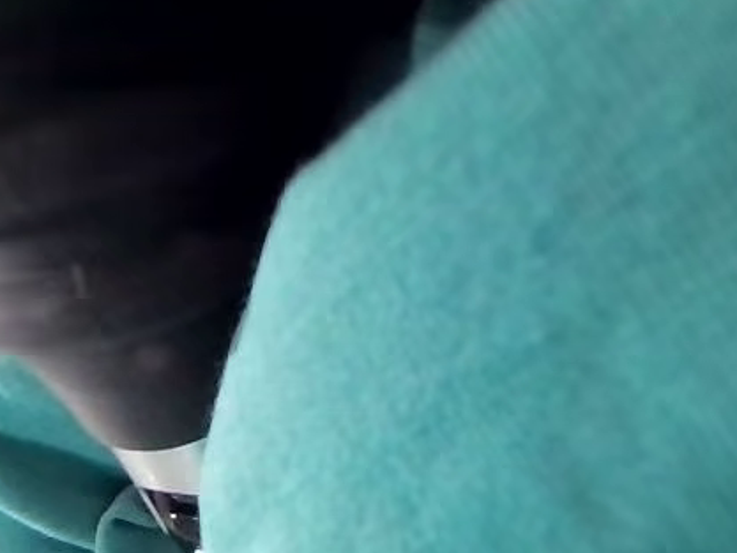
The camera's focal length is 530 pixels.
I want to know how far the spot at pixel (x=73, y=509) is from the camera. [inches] 3.5 inches
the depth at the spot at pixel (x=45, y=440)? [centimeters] 8.9 centimeters
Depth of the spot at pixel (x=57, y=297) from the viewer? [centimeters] 6.0 centimeters
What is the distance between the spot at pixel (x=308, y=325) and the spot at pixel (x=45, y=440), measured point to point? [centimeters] 6.7 centimeters
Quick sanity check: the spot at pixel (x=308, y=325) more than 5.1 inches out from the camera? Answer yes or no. no
